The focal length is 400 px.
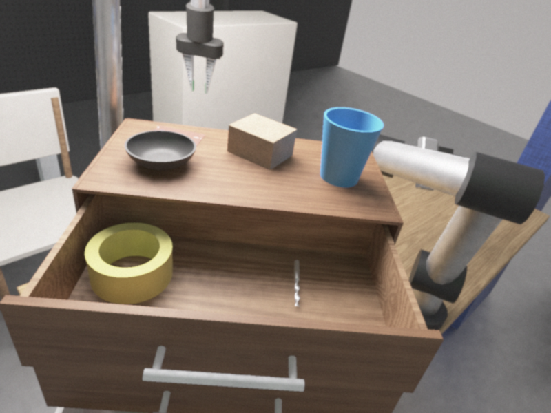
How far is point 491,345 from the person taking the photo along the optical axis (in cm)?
189.0

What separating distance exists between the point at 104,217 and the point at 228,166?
202mm

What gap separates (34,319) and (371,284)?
431 mm

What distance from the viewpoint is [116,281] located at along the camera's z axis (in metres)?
0.49

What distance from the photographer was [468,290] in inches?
43.51

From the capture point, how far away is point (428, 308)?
94.9cm

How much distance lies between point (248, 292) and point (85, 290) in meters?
0.21

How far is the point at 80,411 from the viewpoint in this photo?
59.2cm

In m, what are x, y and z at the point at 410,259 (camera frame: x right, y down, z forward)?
(0.396, 0.155, 1.183)

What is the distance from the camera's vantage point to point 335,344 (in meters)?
0.41

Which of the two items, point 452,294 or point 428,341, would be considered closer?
point 428,341

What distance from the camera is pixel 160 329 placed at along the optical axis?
0.39m

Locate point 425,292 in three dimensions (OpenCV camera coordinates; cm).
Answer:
(34.5, 19.7, 92.2)

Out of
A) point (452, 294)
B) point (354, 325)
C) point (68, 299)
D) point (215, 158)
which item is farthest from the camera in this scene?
point (452, 294)

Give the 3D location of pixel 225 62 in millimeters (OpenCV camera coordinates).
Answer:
(-231, -668, 1859)

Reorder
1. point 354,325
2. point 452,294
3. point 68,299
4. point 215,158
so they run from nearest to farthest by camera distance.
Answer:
point 354,325, point 68,299, point 215,158, point 452,294

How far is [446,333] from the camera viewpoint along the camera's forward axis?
1913 mm

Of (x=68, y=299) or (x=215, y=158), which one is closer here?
(x=68, y=299)

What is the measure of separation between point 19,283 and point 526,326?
96.27 inches

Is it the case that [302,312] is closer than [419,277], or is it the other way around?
[302,312]

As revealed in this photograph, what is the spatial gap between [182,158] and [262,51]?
1.58 meters

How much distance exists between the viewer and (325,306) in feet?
1.81

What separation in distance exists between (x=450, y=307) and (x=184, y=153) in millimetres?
804
